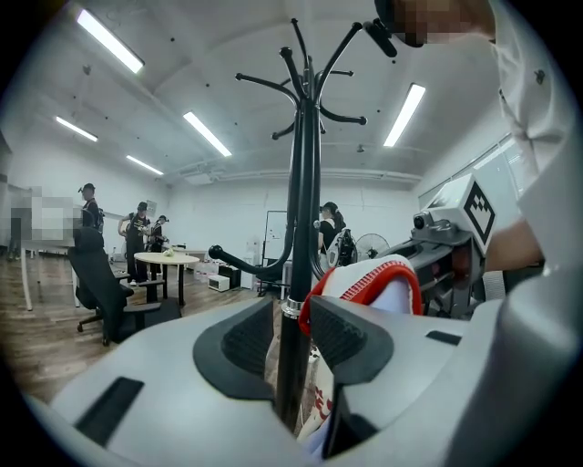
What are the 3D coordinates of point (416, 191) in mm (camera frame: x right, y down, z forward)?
(3167, -998, 2694)

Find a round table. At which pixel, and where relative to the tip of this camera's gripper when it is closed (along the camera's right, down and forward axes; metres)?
(166, 260), offset (-1.661, 0.342, 1.324)

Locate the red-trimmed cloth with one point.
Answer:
(383, 287)

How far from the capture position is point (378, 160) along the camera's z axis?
2.946m

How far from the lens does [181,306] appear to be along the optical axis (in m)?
1.610

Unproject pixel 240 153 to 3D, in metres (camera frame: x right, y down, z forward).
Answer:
(-1.132, -1.705, 2.719)

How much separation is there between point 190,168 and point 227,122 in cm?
171.3

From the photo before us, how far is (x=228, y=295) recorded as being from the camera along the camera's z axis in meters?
2.503

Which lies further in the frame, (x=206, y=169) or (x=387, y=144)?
(x=206, y=169)

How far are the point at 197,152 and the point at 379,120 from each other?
461.0 centimetres

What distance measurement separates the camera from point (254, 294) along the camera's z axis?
2773 millimetres

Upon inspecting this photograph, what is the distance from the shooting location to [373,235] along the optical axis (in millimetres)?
2736

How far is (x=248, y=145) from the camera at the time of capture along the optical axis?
10.585 ft

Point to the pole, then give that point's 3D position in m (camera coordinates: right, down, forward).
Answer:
(296, 275), at (0.007, 0.062, 0.187)

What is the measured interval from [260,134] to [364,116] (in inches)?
93.89

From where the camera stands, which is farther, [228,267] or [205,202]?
[205,202]

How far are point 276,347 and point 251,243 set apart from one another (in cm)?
244.6

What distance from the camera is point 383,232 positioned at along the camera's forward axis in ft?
9.676

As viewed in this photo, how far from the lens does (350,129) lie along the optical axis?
259.6cm

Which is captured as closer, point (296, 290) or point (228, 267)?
point (296, 290)
